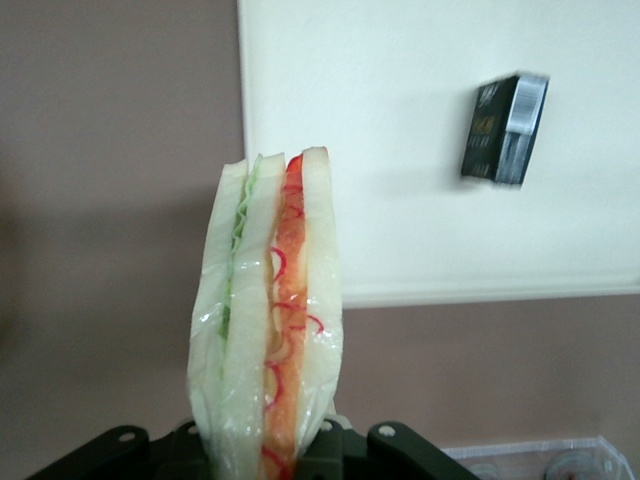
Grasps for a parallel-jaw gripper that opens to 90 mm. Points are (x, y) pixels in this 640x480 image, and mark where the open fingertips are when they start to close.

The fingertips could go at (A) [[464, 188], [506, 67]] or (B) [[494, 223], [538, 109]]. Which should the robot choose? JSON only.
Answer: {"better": "A", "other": "slips"}

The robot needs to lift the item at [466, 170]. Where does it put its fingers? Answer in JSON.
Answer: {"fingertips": [[490, 72], [507, 188]]}

